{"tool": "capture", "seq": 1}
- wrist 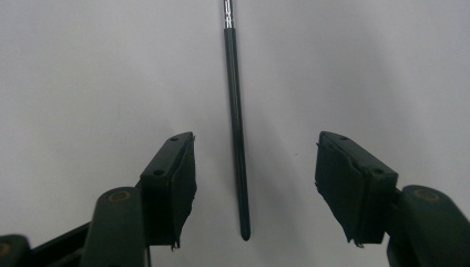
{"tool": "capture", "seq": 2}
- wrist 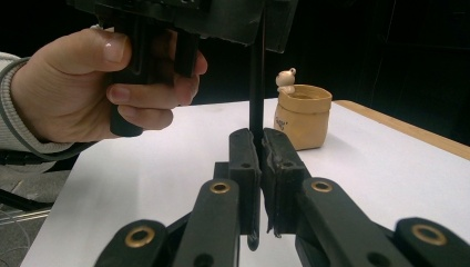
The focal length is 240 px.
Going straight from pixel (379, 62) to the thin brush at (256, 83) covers 152.1 centimeters.
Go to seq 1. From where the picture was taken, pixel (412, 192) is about 6.6 centimeters away.
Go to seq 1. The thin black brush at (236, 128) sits 13.3 centimeters from the camera.
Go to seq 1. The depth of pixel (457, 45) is 13.5 centimeters.
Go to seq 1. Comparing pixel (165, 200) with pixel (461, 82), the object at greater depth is pixel (461, 82).
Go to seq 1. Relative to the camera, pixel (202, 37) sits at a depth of 12.7 centimeters.
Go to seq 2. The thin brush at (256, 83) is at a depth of 8.4 centimeters.
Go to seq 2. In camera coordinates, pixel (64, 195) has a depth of 25.1 centimeters.
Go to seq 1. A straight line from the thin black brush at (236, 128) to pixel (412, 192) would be 8.5 centimeters long.
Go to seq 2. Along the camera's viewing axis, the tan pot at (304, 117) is 32.3 centimeters out.
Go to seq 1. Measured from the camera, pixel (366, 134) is 14.0 centimeters away.
